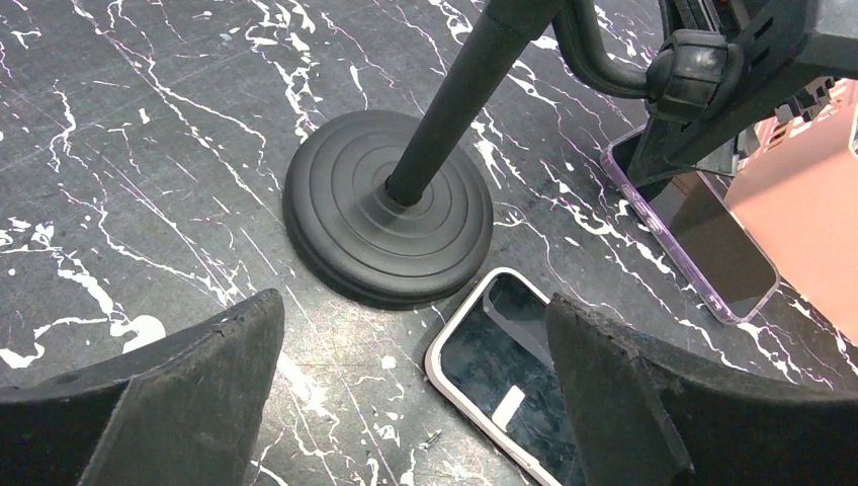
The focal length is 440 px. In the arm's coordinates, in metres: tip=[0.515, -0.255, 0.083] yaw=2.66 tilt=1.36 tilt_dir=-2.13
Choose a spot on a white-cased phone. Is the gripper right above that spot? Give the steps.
White-cased phone: pixel (515, 394)
Going straight down, the gripper lands at: (366, 344)
Offset right in the image ≈ 0.070 m
Offset up in the image ≈ -0.020 m
Image right, in the arm's axes = (cos(yaw), sin(yaw)) = (cos(2.66), sin(2.66)) = (-0.886, 0.463)
Image up, in the arm's axes = (-sin(yaw), cos(yaw)) = (-0.463, -0.886)
Move = offset right * image right + offset up * image up = 0.070 * (-0.886, 0.463) + (-0.020) * (-0.463, -0.886) = (-0.053, 0.050) m
Target = tip + move = (0.515, -0.255) + (-0.053, 0.050) = (0.462, -0.205) m
Length of the move = sqrt((-0.053)^2 + 0.050^2) = 0.073 m
Lined up (within 0.02 m)? 0.073 >= 0.02, so no
